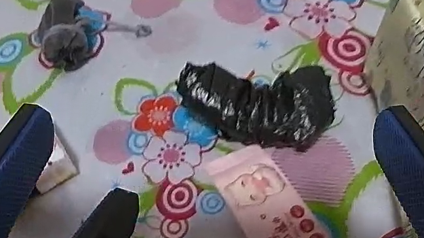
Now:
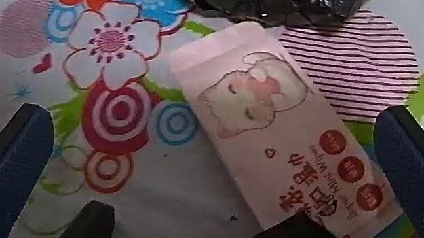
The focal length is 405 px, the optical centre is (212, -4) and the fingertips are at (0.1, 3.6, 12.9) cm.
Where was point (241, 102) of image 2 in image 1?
[248, 191]
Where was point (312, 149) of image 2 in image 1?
[285, 215]
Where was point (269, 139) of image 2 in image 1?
[262, 210]
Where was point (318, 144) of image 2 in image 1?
[289, 212]
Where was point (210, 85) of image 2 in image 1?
[231, 181]
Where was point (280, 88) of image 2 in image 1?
[269, 183]
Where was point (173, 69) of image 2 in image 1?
[210, 173]
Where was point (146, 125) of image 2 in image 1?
[195, 203]
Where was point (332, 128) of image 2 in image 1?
[297, 204]
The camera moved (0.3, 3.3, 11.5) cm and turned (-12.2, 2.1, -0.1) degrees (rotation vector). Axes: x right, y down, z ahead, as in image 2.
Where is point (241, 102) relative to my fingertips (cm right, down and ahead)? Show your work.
Same point in image 1: (248, 191)
Lens distortion: too large to triangulate
Estimated depth ≈ 12.9 cm
Right of the camera = (x - centre x) × depth / focal length = (241 - 212) × 12.9 / 405 = 0.9 cm
Down from the camera = (y - centre y) × depth / focal length = (102 - (-4)) × 12.9 / 405 = 3.4 cm
Offset = (right, down, depth) - fingertips = (0.9, 3.4, 12.9) - (0.1, 3.6, 12.9) = (0.8, -0.2, 0.0) cm
Between the fingers? yes
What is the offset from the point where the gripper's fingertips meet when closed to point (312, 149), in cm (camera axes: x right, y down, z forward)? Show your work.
Same point in image 1: (285, 215)
Lens distortion: too large to triangulate
Estimated depth ≈ 11.6 cm
Right of the camera ≈ 3.1 cm
Down from the camera ≈ 4.7 cm
Offset = (right, down, depth) - fingertips = (3.1, 4.7, 11.6) - (0.1, 3.6, 12.9) = (3.0, 1.1, -1.3) cm
Between the fingers? maybe
